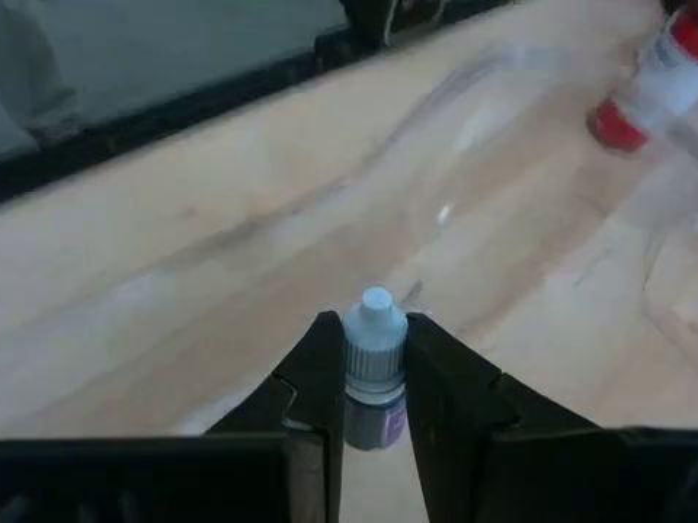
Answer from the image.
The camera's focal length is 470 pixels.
- In terms of depth, which comes first from the camera: the tiny white-capped bottle at x=371, y=337 or the spot at x=236, y=76?
- The tiny white-capped bottle at x=371, y=337, it seems.
- Range to the spot at x=192, y=359?
- Depth: 154 millimetres.
- Hey, which is nearer the camera, the spot at x=147, y=327 or the spot at x=515, y=419?
- The nearer one is the spot at x=515, y=419.
